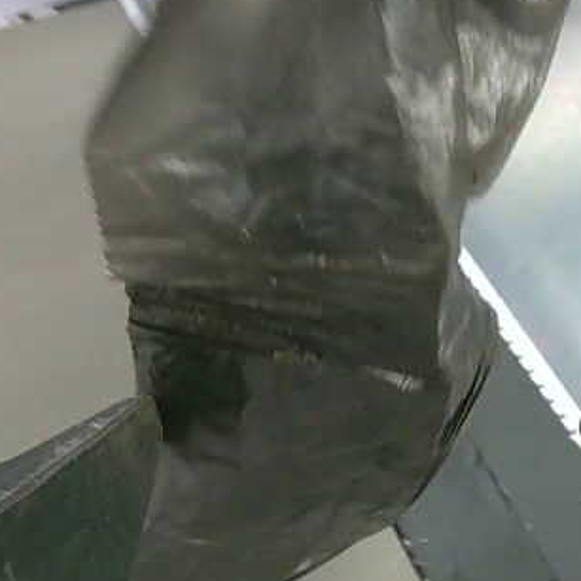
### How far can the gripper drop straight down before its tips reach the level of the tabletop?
~255 mm

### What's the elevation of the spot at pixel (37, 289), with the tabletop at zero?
~0 mm

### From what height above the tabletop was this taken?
~391 mm

